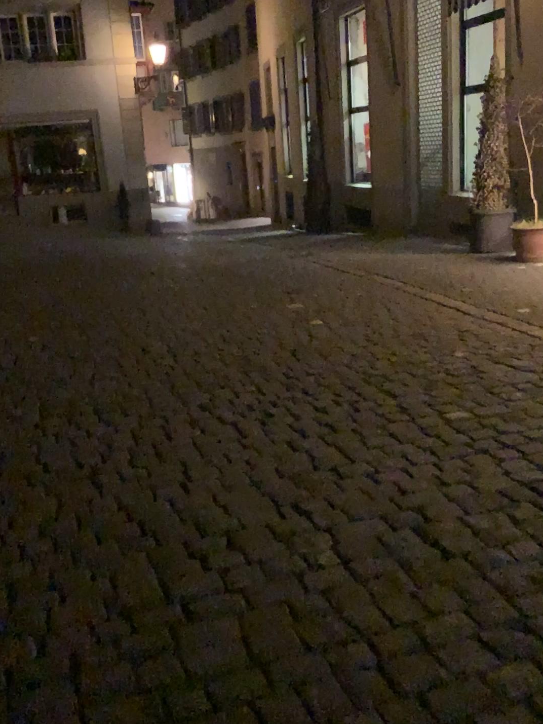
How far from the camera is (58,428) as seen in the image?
4055mm

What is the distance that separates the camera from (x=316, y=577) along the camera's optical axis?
8.35ft

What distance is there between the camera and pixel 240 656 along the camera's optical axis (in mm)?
2157

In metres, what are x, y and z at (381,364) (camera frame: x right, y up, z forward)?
(0.67, -0.02, 4.89)

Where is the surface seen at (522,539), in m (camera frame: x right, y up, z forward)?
(0.84, -0.59, 2.69)

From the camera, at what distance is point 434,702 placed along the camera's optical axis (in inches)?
75.3

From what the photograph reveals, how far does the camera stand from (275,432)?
151 inches

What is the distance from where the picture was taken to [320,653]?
2.15 m

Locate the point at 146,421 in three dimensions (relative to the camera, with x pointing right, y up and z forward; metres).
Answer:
(-0.63, -0.30, 4.11)

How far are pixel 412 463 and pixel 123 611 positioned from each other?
1454 millimetres

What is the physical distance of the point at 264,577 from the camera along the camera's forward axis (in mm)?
2571

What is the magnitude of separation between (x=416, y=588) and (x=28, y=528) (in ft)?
4.78

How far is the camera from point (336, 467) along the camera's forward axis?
340cm

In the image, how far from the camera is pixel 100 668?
2150 millimetres
